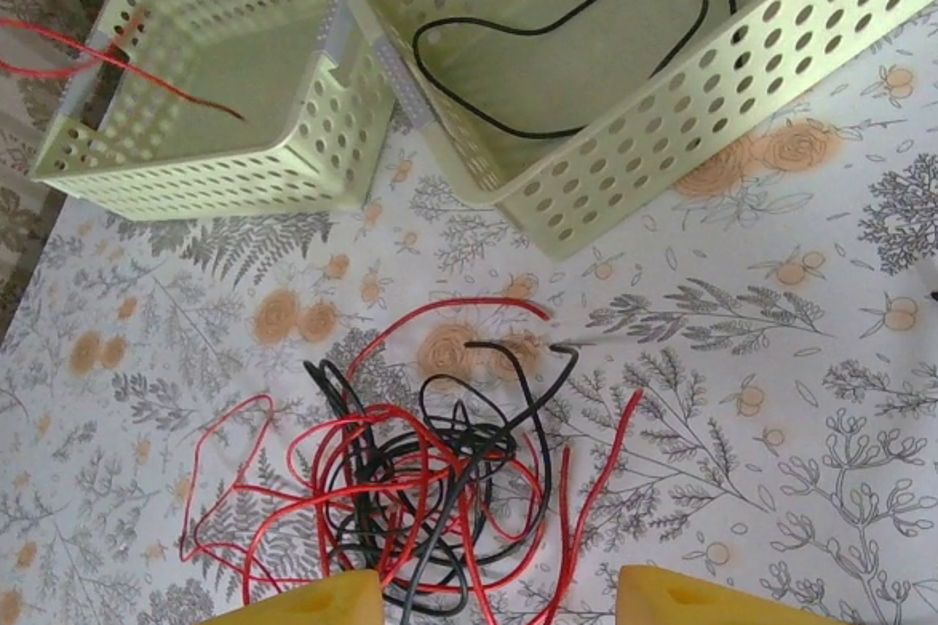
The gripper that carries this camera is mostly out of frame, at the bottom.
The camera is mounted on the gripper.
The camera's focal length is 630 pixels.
**how about the pale green basket at pixel (563,192), up or down from the tool axis in the gripper cam?**
up

**By how much should the gripper move forward to bring its tips level with the pale green basket at pixel (563,192)? Round it.**
21 cm

**quick check: the pale green basket at pixel (563,192) left or right of the tool tip**
right

